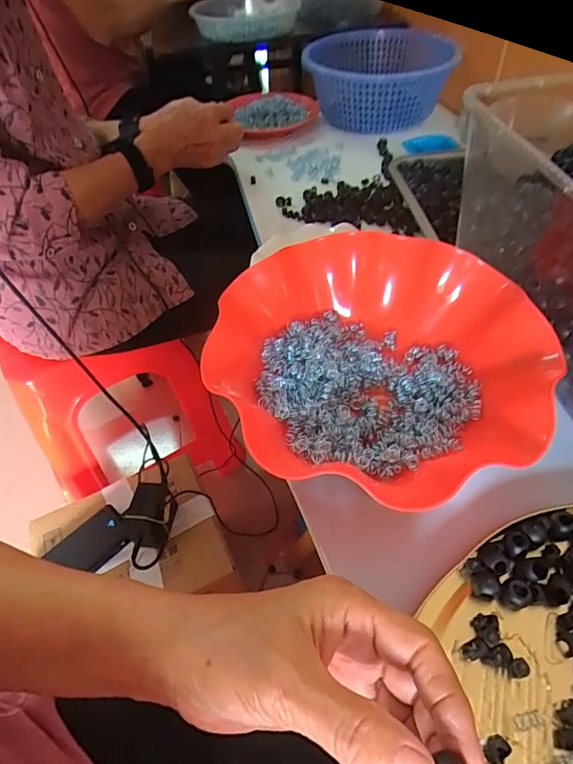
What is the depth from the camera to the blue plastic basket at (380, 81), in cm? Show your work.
Edges: (301, 60), (460, 60)
Actual span parallel to the image plane ≈ 30.4 cm
Apparent span = 460 - 301 = 159 px
Focal length ≈ 450 px
Depth = focal length × actual span / apparent span = 450 × 30.4 / 159 = 86.0 cm
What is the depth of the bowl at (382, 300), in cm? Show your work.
Edges: (200, 366), (565, 366)
Actual span parallel to the image plane ≈ 26.9 cm
Apparent span = 565 - 200 = 365 px
Depth = focal length × actual span / apparent span = 450 × 26.9 / 365 = 33.2 cm
